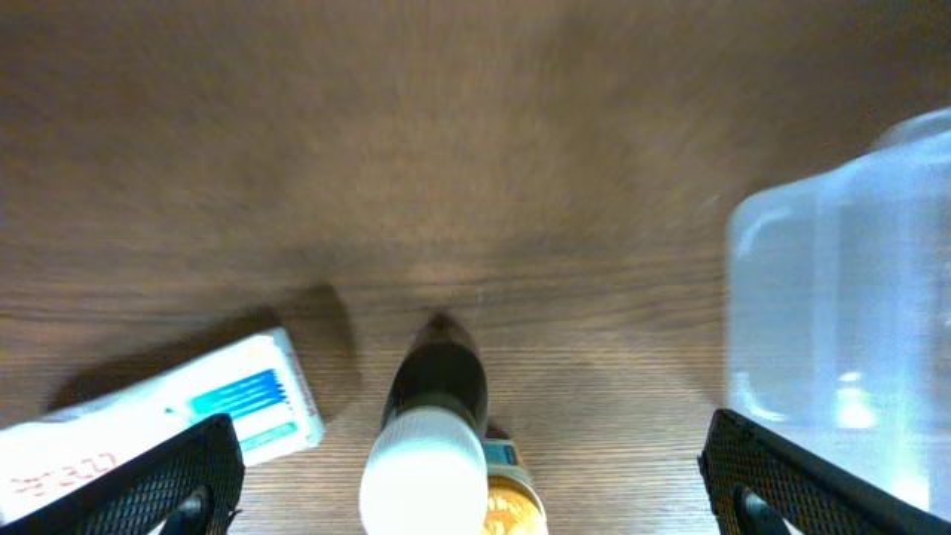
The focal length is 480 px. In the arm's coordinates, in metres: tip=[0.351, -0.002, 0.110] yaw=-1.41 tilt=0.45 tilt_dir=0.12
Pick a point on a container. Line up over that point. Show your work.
Container: at (840, 237)
Going straight down, the gripper lands at: (470, 375)
Error right in the picture ≈ 0.175 m
Error up in the picture ≈ 0.050 m
Picture right, in the arm's axes = (cos(yaw), sin(yaw)) = (cos(-1.41), sin(-1.41)) = (0.160, -0.987)
Picture up, in the arm's axes = (-sin(yaw), cos(yaw)) = (0.987, 0.160)
Move = error right * picture right + error up * picture up = 0.175 * (0.160, -0.987) + 0.050 * (0.987, 0.160) = (0.077, -0.165) m
New position = tip + move = (0.351, -0.002) + (0.077, -0.165) = (0.428, -0.167) m
Length of the move = sqrt(0.077^2 + (-0.165)^2) = 0.182 m
Lined up already (within 0.02 m)? 0.182 >= 0.02, so no
